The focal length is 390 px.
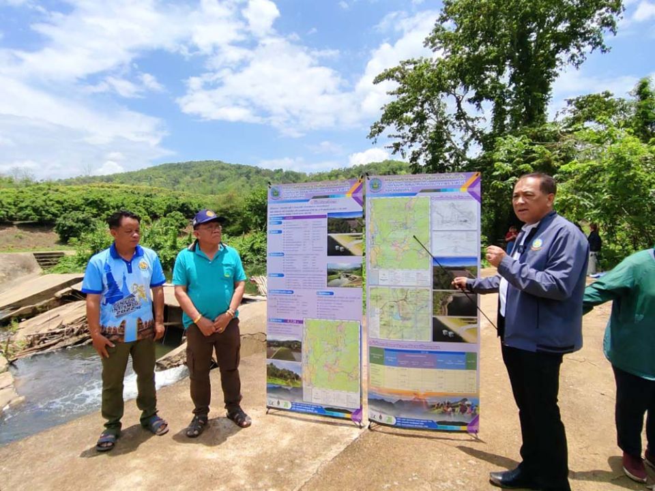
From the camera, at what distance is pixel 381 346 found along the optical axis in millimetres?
2969

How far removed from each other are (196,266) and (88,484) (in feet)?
4.99

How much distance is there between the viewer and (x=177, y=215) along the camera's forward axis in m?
37.3

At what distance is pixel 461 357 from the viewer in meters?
2.80

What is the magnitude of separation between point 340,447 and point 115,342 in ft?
5.89

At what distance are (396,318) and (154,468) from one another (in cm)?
193

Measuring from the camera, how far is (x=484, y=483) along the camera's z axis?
2318 millimetres

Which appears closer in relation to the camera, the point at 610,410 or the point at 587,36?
the point at 610,410

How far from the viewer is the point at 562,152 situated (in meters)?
11.6

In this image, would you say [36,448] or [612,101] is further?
[612,101]

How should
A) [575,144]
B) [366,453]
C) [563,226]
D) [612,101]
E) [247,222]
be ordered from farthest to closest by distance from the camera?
1. [247,222]
2. [612,101]
3. [575,144]
4. [366,453]
5. [563,226]

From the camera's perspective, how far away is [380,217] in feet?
9.70

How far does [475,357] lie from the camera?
9.14 feet

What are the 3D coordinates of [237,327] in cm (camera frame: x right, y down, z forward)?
(-72, 65, 310)

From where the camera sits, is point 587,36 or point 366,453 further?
point 587,36

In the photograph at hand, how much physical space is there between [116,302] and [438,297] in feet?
7.73

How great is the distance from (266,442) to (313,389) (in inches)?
21.1

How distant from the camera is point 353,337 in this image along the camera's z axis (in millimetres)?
3045

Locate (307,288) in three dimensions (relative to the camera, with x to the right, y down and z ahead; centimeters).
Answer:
(-16, 34, 315)

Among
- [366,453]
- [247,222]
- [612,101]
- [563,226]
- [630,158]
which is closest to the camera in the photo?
[563,226]

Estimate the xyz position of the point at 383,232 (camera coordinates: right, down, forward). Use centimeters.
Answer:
(42, -10, 294)

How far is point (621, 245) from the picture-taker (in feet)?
29.2

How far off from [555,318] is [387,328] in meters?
1.21
